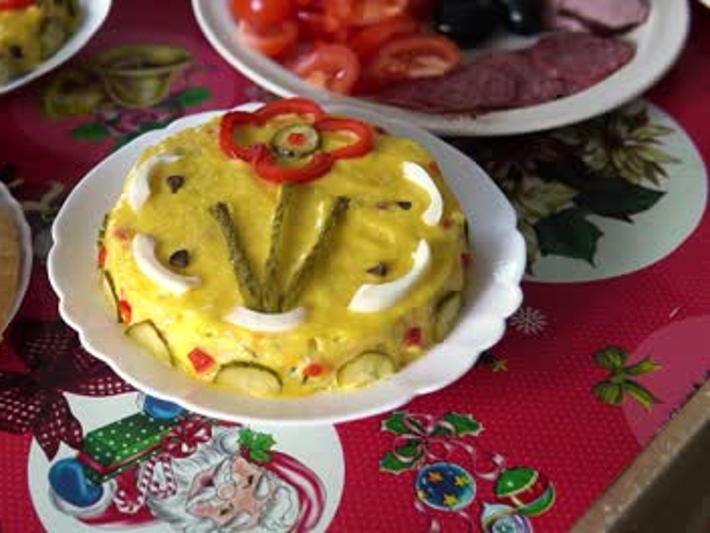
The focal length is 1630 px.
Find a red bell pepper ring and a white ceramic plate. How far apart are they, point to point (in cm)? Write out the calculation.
Red bell pepper ring: pixel (273, 162), depth ≈ 85.3 cm
White ceramic plate: pixel (311, 408), depth ≈ 79.2 cm
Difference across the image ≈ 12.5 cm
Depth difference = 85.3 - 79.2 = 6.1 cm
Distance = √(difference across the image² + depth difference²) = √(12.5² + 6.1²) = 13.9 cm
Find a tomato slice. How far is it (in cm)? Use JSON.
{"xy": [412, 59], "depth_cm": 101.8}
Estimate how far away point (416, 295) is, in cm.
79.9
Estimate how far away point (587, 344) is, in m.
0.86
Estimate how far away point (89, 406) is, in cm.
84.7
